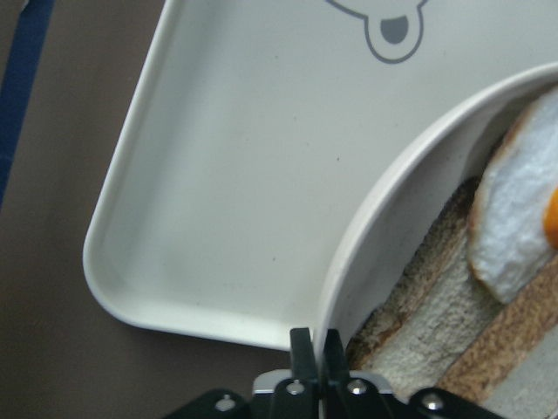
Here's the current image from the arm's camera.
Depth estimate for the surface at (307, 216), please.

213 millimeters

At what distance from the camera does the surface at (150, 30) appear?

169 millimeters

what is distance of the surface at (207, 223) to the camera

194 millimeters

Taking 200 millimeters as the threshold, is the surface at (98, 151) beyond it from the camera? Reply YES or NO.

NO

